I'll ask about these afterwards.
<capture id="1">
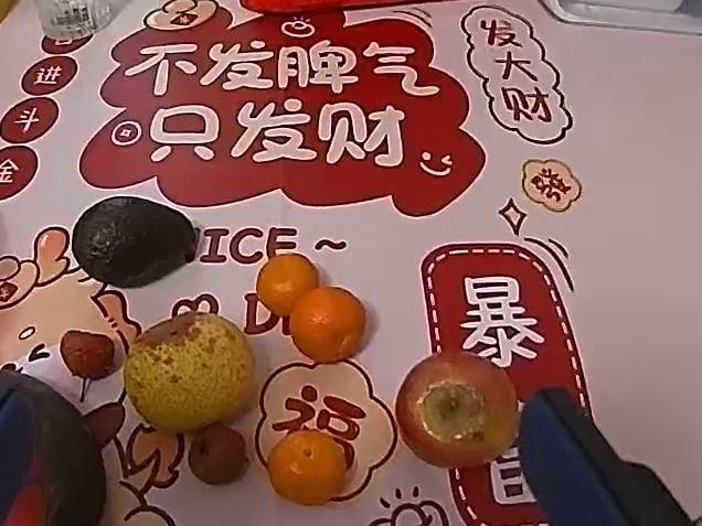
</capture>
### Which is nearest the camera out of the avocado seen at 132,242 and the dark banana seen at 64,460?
dark banana

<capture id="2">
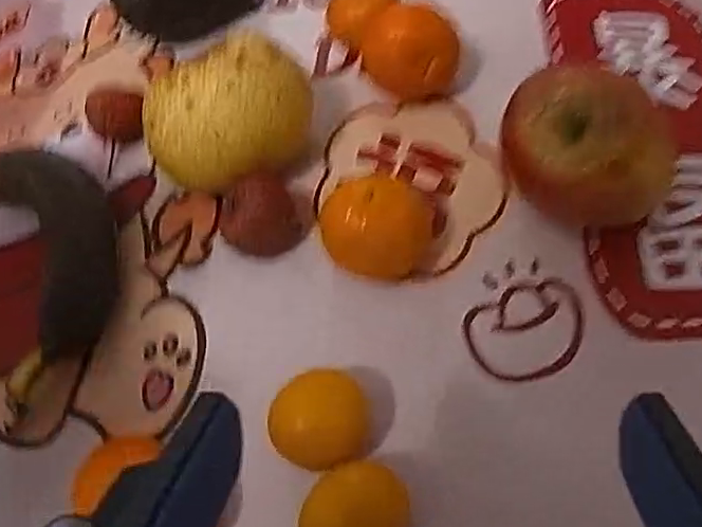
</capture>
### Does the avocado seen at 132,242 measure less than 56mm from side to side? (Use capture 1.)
No.

